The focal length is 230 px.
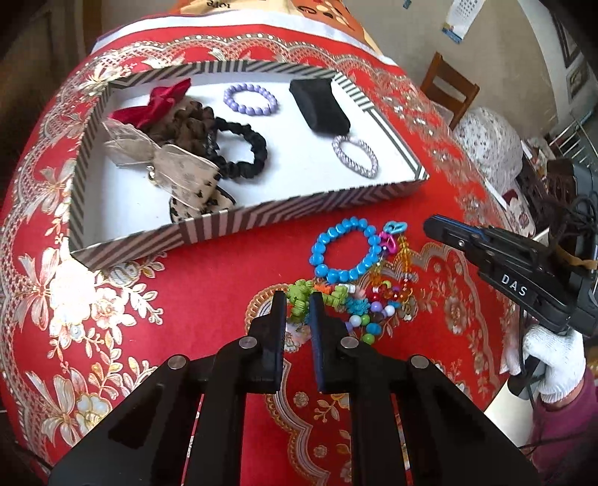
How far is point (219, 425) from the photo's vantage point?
4.3 centimetres

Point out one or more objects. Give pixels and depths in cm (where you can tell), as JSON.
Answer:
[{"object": "wooden chair", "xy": [454, 73]}, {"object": "black pouch", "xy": [320, 107], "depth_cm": 22.5}, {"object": "silver bracelet", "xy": [355, 155]}, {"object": "black scrunchie", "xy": [243, 150], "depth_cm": 20.0}, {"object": "purple bead bracelet", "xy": [250, 99]}, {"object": "small turquoise charm", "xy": [395, 227], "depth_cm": 20.5}]

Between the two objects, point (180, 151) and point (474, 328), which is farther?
point (474, 328)

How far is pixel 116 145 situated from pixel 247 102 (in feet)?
0.532

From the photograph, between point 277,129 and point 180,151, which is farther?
point 277,129

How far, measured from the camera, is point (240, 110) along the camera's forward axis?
0.218 m

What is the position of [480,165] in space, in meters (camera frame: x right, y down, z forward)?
(1.174, -0.507, 1.049)

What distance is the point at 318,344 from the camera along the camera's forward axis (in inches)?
3.22

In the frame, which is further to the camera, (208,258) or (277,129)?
(277,129)

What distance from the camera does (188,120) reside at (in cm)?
16.8

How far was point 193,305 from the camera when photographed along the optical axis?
139 mm

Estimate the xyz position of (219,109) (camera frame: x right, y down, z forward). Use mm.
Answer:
(-85, -151, 216)

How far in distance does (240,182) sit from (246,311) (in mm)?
104

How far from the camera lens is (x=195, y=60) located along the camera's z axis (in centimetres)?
24.0

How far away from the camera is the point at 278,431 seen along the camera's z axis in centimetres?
12.0

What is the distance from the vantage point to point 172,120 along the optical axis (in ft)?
0.545

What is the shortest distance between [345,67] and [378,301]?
44.6cm

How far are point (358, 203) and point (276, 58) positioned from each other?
0.997 ft
